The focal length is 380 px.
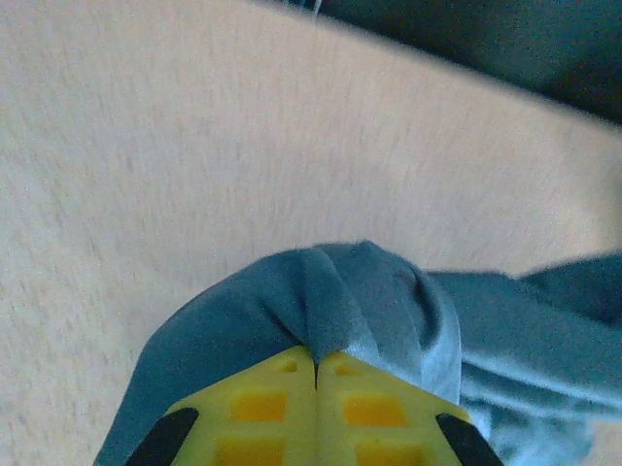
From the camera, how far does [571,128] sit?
0.523 meters

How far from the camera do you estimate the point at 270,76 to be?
396mm

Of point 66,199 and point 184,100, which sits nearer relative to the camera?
point 66,199

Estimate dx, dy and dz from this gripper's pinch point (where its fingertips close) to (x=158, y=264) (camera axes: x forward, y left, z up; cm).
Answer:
(20.4, 12.1, 0.9)

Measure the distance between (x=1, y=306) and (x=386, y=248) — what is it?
1.008 ft

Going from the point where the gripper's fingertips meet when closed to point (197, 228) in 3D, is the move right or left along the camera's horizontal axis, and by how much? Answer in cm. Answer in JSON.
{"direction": "left", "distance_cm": 9.6}

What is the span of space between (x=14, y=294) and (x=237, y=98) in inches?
9.79

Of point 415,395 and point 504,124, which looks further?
point 504,124

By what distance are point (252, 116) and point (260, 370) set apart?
33.0 cm

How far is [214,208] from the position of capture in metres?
0.327

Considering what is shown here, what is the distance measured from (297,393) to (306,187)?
30.2 cm

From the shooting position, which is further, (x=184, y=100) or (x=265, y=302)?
(x=184, y=100)

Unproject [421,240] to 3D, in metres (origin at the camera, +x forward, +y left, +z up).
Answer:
(0.380, -0.111, -0.008)

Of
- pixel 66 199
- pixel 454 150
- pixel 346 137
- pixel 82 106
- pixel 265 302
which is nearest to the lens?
pixel 265 302

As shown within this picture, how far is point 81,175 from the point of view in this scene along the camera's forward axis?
30.3 centimetres

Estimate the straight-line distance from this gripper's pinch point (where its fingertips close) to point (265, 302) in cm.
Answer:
2.3

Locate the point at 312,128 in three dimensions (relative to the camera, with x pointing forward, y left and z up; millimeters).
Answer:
(388, -2, 107)

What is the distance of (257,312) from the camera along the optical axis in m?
0.104

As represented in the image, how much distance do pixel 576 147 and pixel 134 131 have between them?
55.0 cm

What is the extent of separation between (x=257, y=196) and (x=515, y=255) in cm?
28.6

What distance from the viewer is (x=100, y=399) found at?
0.837ft

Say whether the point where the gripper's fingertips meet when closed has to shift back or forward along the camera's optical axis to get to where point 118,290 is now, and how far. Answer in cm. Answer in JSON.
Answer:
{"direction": "forward", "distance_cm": 18.9}

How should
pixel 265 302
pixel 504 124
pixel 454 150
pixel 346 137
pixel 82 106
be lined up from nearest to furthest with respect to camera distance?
1. pixel 265 302
2. pixel 82 106
3. pixel 346 137
4. pixel 454 150
5. pixel 504 124

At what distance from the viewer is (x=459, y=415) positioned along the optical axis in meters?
0.062

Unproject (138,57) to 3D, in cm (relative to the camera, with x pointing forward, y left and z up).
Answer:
(35.7, 16.4, 16.6)

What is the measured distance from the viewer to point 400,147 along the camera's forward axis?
416 millimetres

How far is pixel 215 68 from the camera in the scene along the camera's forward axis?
1.243 feet
